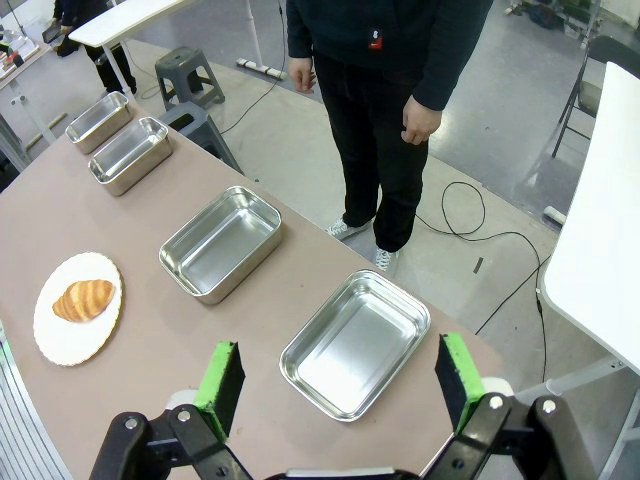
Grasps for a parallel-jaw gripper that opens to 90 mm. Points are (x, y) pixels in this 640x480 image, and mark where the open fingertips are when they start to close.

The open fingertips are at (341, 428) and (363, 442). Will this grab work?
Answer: No

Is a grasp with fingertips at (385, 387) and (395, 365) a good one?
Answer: No

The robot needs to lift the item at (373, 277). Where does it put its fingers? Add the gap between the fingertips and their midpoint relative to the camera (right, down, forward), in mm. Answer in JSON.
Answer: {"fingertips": [[379, 370], [401, 382]], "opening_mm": 33, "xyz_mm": [91, 169, 445]}

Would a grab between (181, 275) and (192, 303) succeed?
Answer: No

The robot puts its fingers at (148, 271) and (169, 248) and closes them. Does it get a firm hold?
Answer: No

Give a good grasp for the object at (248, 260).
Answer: [[164, 287], [186, 264]]

